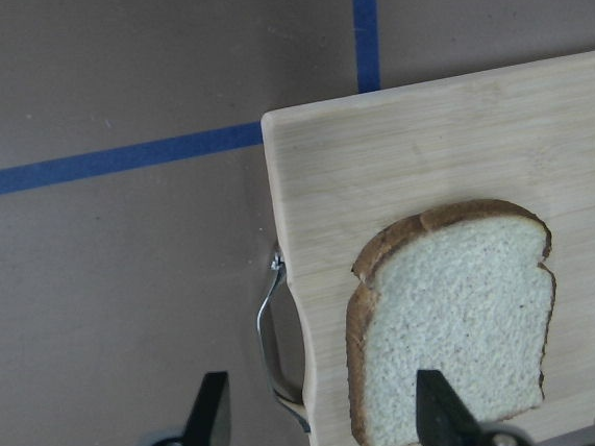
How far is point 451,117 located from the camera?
0.679ft

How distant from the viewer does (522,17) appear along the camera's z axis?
21.0cm

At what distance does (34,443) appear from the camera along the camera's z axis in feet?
0.804

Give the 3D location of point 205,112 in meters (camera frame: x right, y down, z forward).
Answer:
(-0.037, -0.045, 0.197)

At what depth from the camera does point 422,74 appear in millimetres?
211

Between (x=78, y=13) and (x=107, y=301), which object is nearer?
(x=78, y=13)

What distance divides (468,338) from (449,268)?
0.149 ft

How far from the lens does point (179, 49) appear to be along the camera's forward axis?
0.185 metres

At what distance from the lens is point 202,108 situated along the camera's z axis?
7.72 inches

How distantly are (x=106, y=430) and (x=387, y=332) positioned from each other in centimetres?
15.5

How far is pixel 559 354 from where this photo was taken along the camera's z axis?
285 mm

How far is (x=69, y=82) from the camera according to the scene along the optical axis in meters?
0.181

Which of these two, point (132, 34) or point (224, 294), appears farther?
point (224, 294)

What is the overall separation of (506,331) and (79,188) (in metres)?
0.214

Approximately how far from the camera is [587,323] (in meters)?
0.279

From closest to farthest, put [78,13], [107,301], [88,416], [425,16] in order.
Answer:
1. [78,13]
2. [425,16]
3. [107,301]
4. [88,416]

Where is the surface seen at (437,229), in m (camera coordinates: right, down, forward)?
(0.061, 0.003, 0.212)

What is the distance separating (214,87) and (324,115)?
1.80 inches

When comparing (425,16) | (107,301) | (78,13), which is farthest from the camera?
(107,301)

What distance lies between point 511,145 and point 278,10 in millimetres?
117

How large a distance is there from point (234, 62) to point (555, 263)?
0.623 ft

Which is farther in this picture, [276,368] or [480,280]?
[276,368]

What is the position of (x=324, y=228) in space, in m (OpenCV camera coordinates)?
(0.012, 0.003, 0.215)
